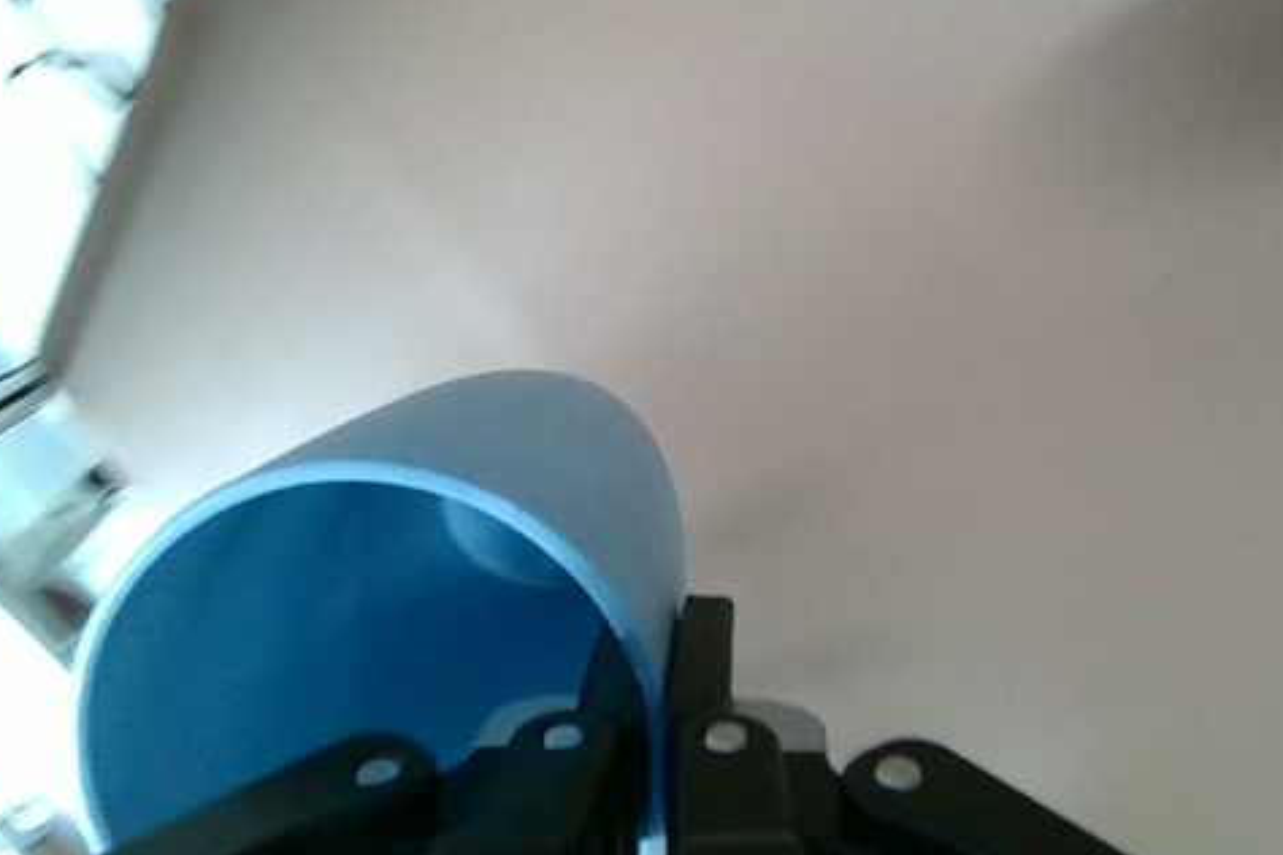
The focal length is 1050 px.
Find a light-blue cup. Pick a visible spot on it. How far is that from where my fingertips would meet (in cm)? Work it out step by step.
Where the fingertips would meet: at (676, 658), depth ≈ 16.4 cm
Light-blue cup: at (418, 577), depth ≈ 21.5 cm
Ahead = object depth - fingertip depth = 21.5 - 16.4 = 5.1 cm
Right of the fingertips ≈ -5.7 cm
Down from the fingertips ≈ 0.2 cm
Straight-line distance = √(ahead² + right² + down²) = √(5.1² + (-5.7)² + 0.2²) = 7.7 cm
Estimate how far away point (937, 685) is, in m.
0.646
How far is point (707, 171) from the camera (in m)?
0.526
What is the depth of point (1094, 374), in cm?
47.4
